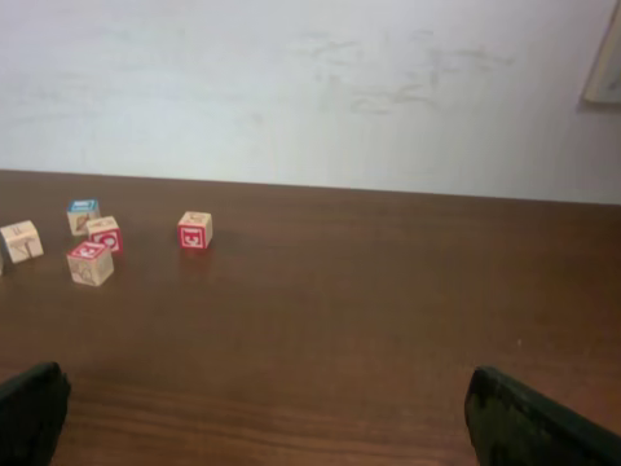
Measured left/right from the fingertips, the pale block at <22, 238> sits 9.8 in left.
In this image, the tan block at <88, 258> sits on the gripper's left.
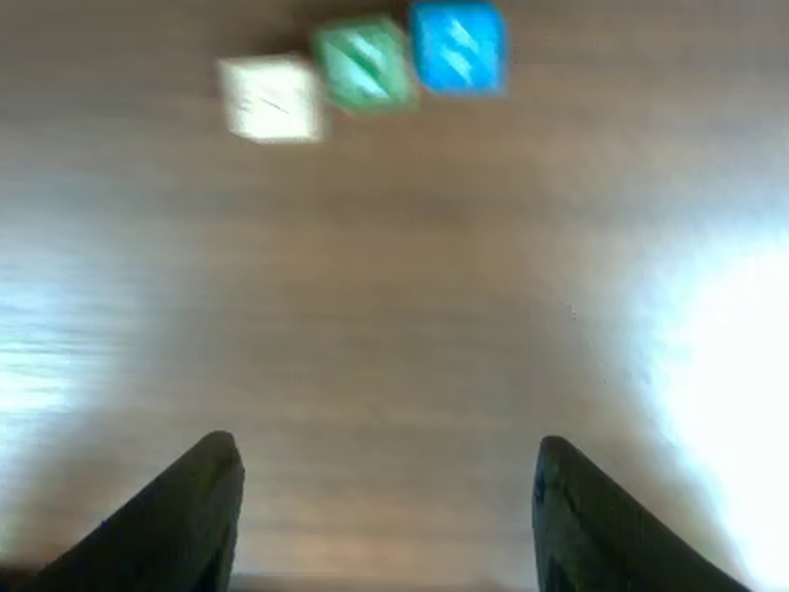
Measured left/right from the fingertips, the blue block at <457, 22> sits 1.1 in right.
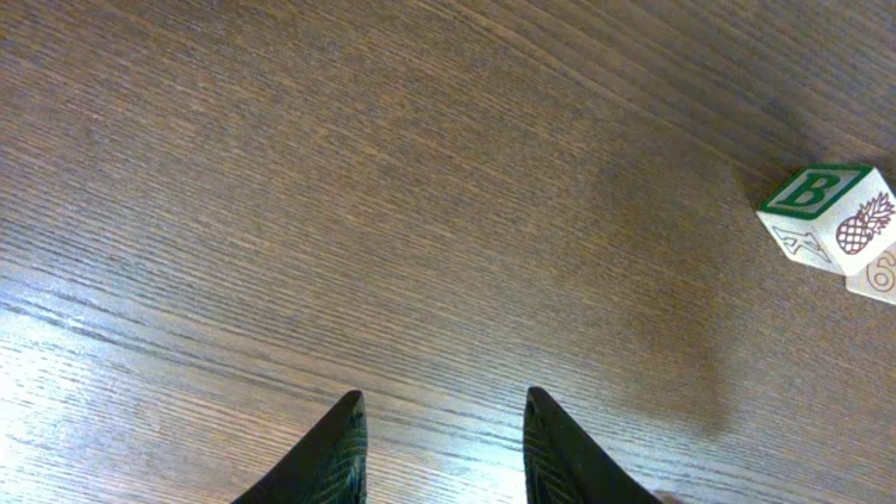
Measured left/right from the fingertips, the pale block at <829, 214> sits 5.6 in right.
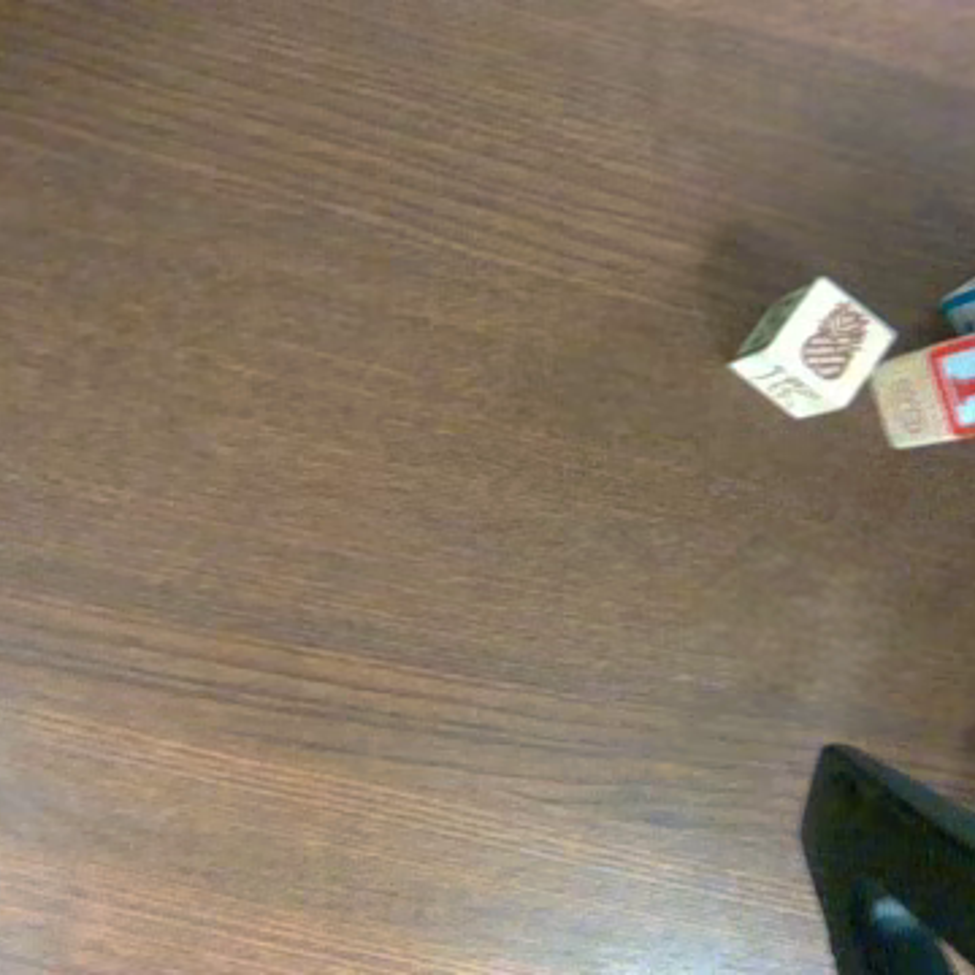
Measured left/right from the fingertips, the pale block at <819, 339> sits 5.2 in right.
